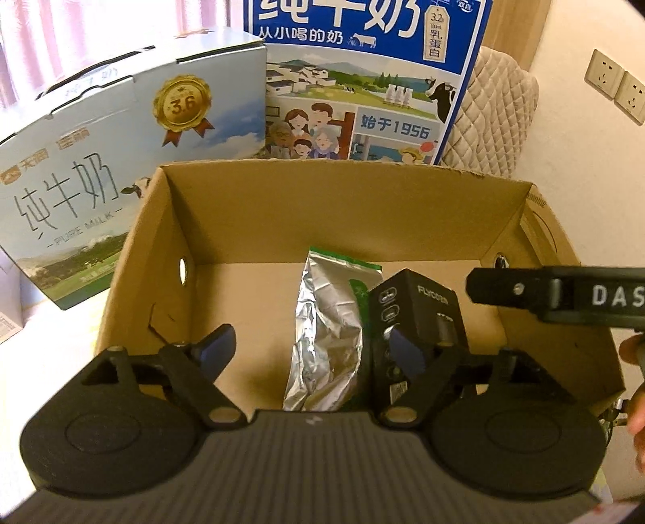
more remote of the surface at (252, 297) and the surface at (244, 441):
the surface at (252, 297)
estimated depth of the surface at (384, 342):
0.205 m
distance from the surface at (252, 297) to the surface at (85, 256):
0.170 m
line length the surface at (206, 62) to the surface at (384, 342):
0.239 m
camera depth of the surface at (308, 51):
0.231 m
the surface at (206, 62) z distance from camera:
0.171 m
